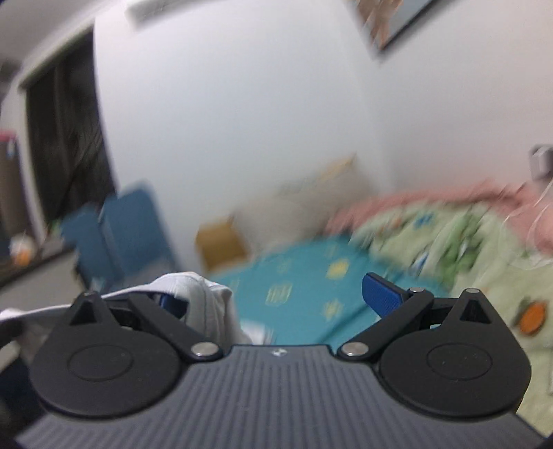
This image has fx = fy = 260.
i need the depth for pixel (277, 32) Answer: 44.5 in
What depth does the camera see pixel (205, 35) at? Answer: 45.1 in
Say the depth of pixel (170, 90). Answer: 47.7 in
